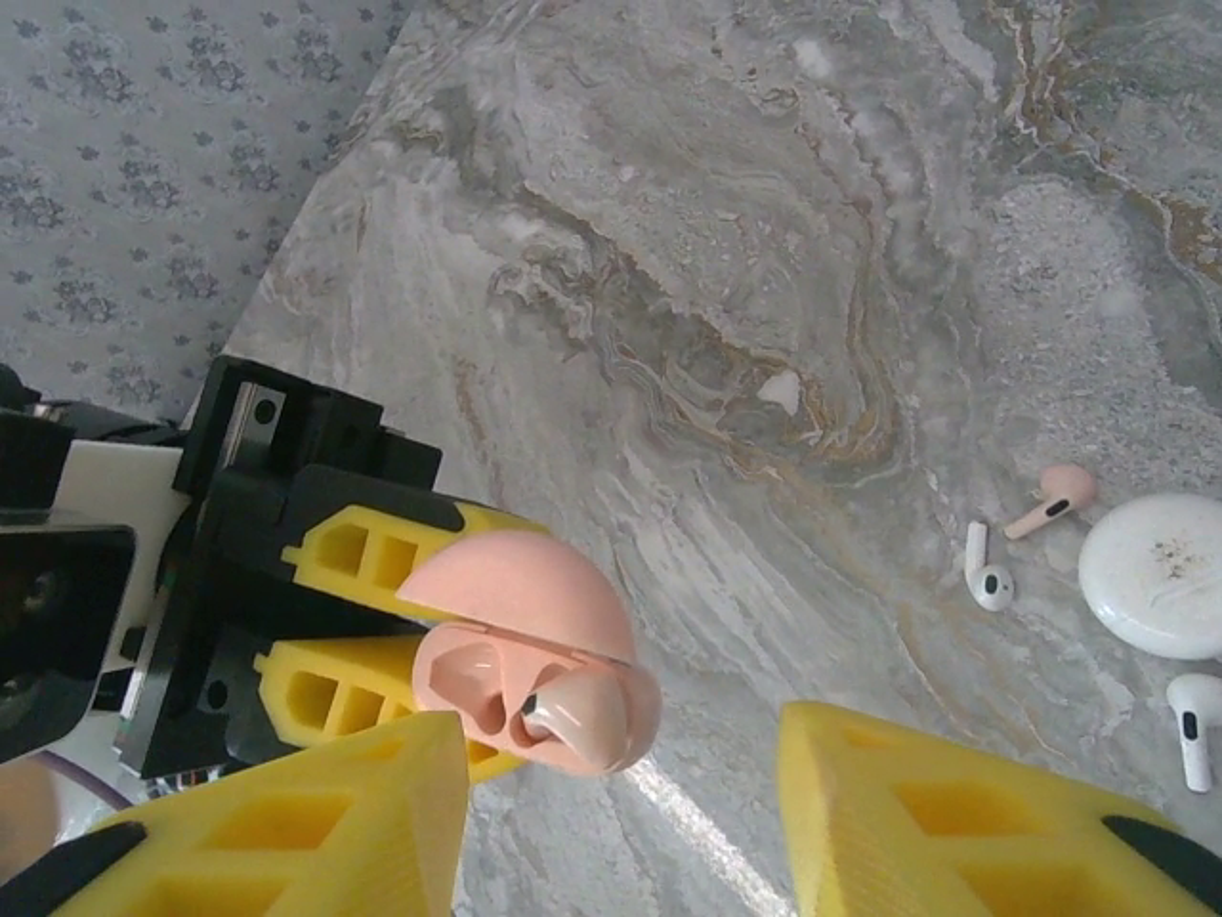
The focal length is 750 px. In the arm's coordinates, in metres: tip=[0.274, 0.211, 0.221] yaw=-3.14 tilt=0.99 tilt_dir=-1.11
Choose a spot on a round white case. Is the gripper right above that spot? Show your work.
Round white case: pixel (1158, 574)
Going straight down, the gripper lands at: (963, 758)
Error right in the picture ≈ 0.068 m
Error up in the picture ≈ 0.049 m
Picture right, in the arm's axes = (cos(yaw), sin(yaw)) = (cos(-3.14), sin(-3.14)) = (-1.000, -0.002)
Picture up, in the arm's axes = (-sin(yaw), cos(yaw)) = (0.002, -1.000)
Move = error right × picture right + error up × picture up = 0.068 × (-1.000, -0.002) + 0.049 × (0.002, -1.000) = (-0.068, -0.049) m
Goal = tip + move = (0.274, 0.211) + (-0.068, -0.049) = (0.206, 0.162) m
Length of the move = √((-0.068)² + (-0.049)²) = 0.084 m
Lined up (within 0.02 m)? 0.084 ≥ 0.02, so no
